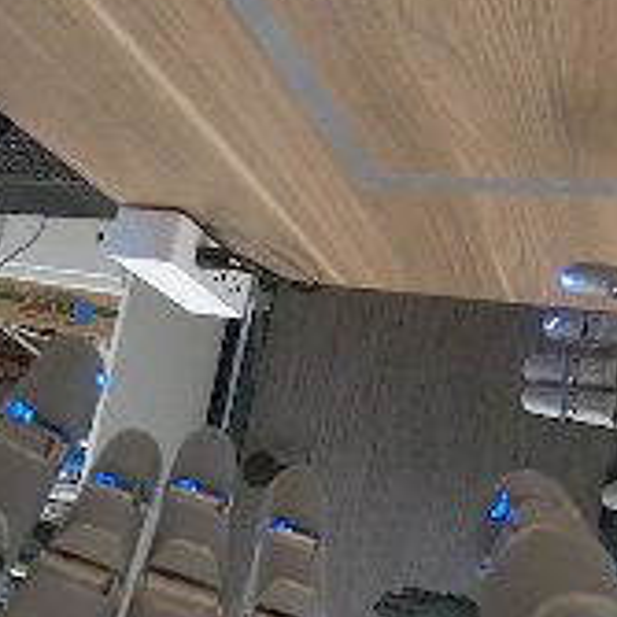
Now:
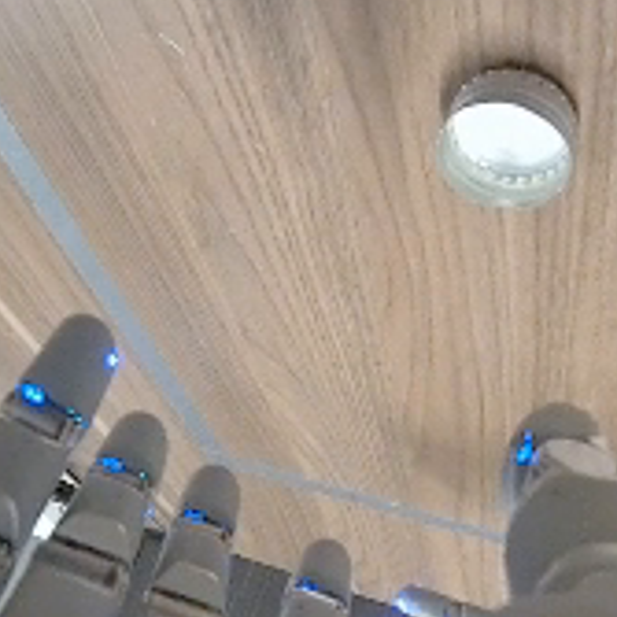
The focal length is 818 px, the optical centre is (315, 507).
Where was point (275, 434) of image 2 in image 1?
[431, 132]
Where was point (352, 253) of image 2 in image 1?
out of view
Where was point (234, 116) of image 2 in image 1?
out of view
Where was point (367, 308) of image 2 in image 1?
out of view
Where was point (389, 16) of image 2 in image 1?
out of view
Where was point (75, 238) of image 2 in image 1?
out of view
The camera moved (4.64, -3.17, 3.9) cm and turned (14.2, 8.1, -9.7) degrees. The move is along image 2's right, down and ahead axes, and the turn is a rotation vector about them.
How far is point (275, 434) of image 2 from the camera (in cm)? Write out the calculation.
Same point in image 1: (431, 132)
Lens distortion: small, but non-square pixels can throw off triangulation
Depth by eye ≈ 50.7 cm
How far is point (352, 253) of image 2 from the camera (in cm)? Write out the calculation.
Same point in image 1: out of view, so can't triangulate
Depth by eye ≈ 32.4 cm
